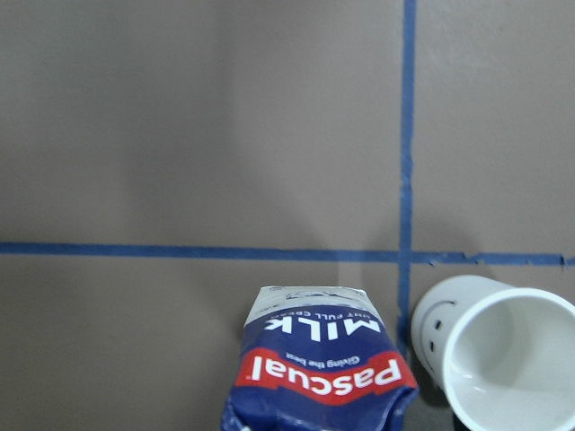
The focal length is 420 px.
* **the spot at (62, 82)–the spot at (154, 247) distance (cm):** 14.5
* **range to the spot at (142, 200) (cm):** 32.0
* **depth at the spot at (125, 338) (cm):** 32.1
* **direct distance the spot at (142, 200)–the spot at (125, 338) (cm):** 10.7
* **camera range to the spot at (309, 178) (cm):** 31.8
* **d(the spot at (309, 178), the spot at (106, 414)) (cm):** 24.1
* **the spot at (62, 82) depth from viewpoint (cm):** 31.9
